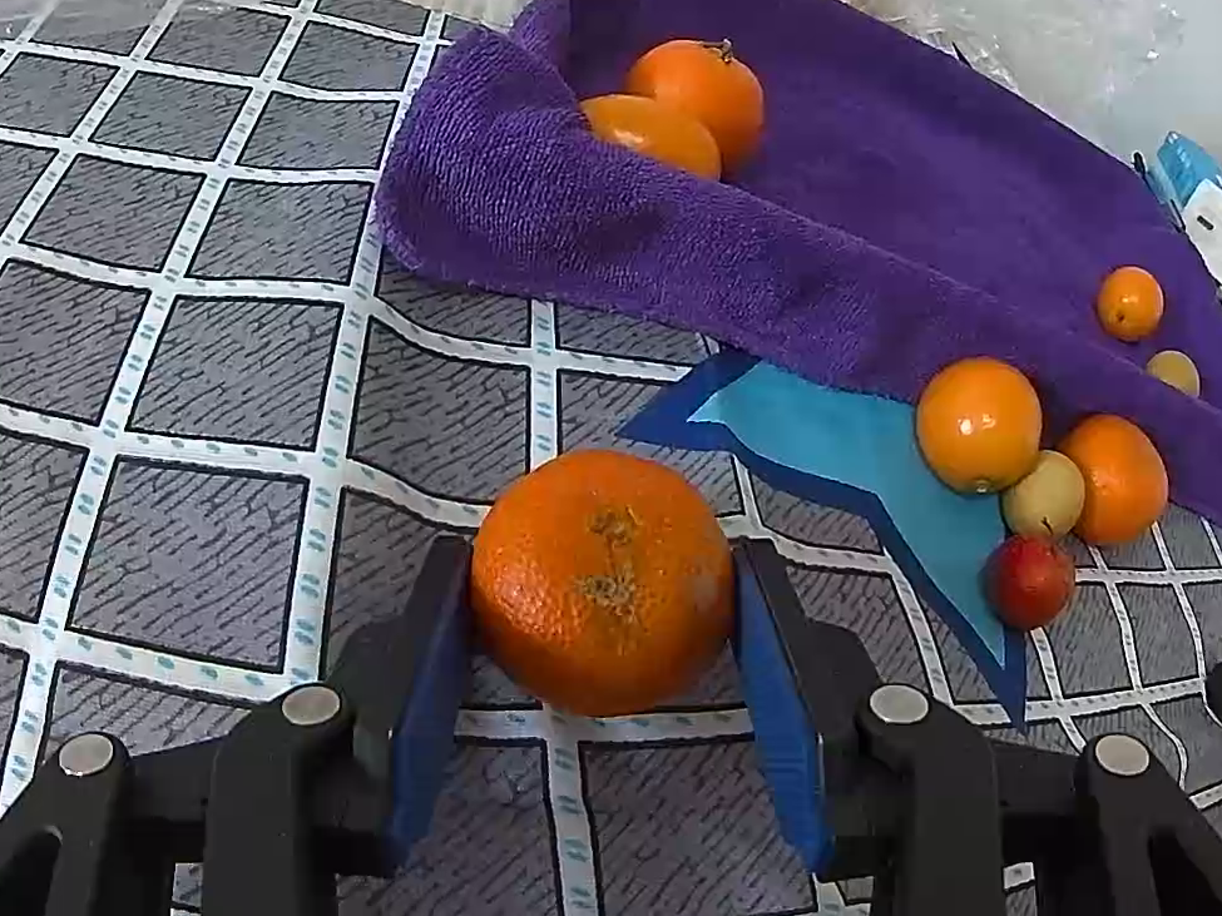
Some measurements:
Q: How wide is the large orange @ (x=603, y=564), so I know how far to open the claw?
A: Approx. 3.9 centimeters.
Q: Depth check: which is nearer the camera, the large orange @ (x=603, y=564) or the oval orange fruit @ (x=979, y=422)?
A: The large orange.
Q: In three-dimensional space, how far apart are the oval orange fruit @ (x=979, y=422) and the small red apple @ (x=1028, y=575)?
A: Approx. 3.9 centimeters.
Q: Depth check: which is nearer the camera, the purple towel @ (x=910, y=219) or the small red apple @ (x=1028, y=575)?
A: The small red apple.
